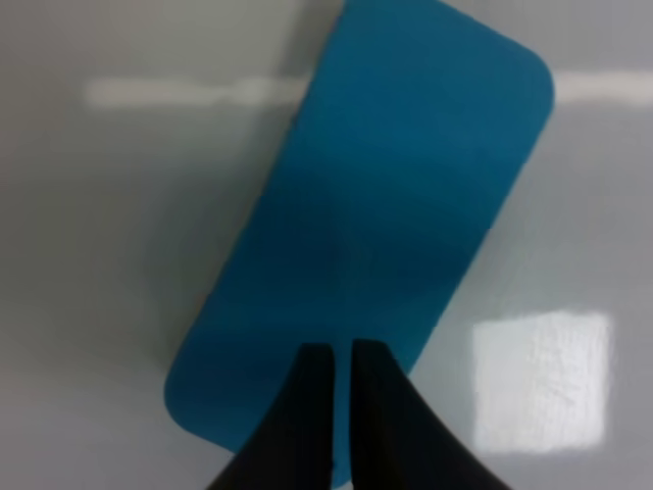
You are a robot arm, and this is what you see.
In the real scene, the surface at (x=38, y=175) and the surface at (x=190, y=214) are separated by 4cm, point to point.
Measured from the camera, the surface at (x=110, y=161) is 15cm away.
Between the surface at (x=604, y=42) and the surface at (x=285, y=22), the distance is 8cm.
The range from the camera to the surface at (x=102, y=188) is 15cm.
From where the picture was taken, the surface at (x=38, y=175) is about 15cm away.
